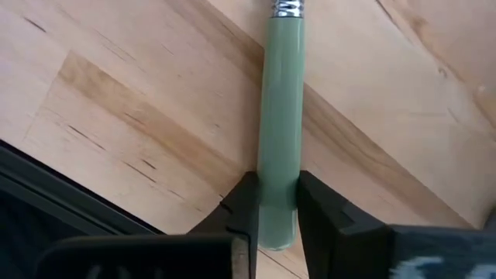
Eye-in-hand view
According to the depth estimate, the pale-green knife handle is 8.5 cm from the camera.
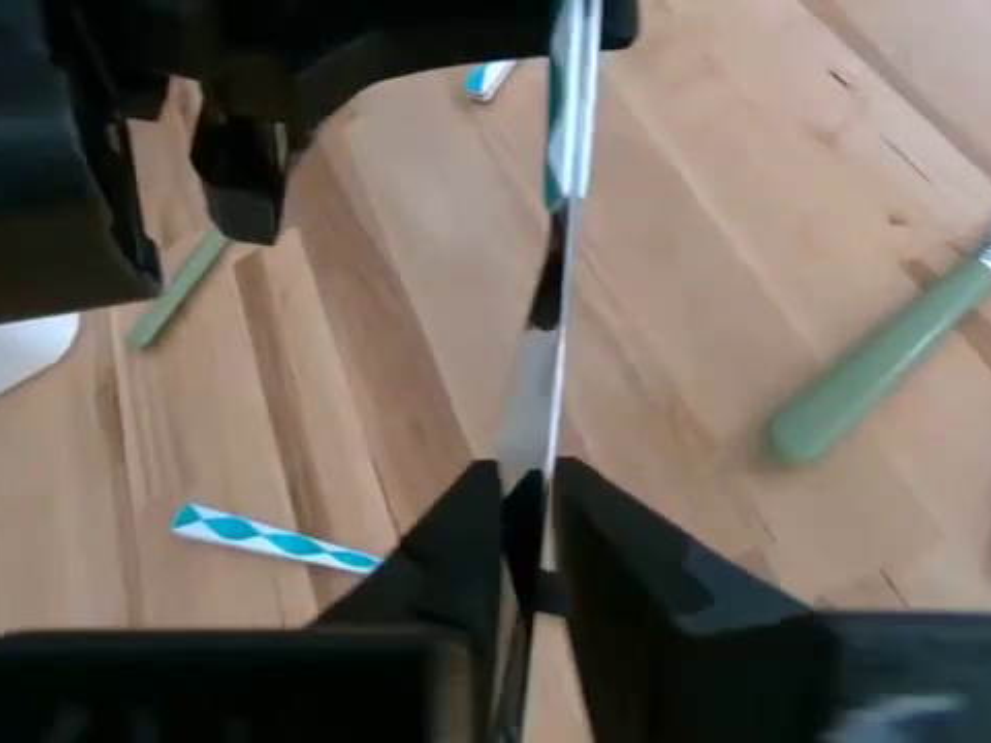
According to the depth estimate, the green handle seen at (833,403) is 23.1 cm from the camera.
